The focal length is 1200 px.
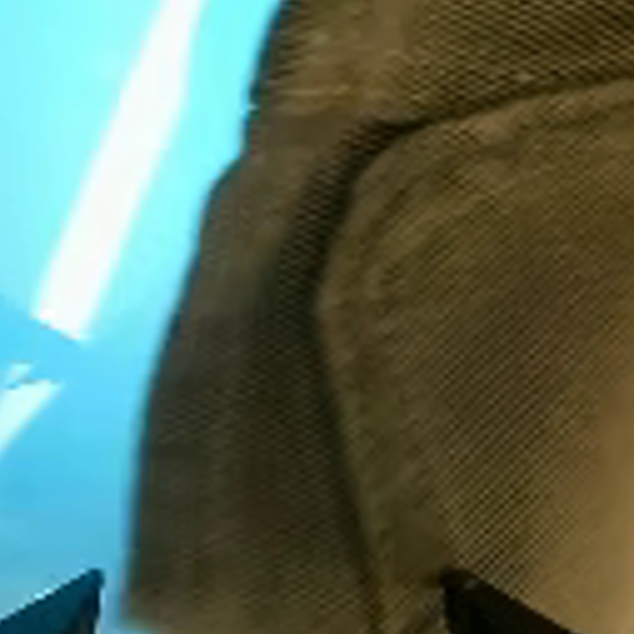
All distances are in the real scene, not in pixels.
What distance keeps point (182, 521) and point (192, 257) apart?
4.7 centimetres

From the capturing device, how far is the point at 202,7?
16.6cm

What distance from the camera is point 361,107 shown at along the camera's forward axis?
0.615ft

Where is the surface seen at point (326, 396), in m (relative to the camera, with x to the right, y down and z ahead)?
(0.002, 0.013, 0.192)

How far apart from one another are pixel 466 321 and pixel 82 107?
0.07m

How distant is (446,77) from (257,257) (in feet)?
0.13

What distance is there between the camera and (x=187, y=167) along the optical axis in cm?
17.4

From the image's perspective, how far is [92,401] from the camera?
17.5 cm

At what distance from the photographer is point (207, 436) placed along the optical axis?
0.20 metres

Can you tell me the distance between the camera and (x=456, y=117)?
0.19 m

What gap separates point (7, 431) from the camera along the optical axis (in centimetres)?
16.5

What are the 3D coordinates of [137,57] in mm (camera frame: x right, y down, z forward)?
(-24, -34, 160)

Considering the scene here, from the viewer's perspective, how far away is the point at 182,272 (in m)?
0.18

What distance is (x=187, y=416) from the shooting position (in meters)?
0.19

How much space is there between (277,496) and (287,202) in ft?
0.16

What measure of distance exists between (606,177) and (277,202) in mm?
54

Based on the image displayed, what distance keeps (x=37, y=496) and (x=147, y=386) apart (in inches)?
0.94

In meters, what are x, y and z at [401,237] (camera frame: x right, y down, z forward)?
(0.013, -0.012, 0.191)
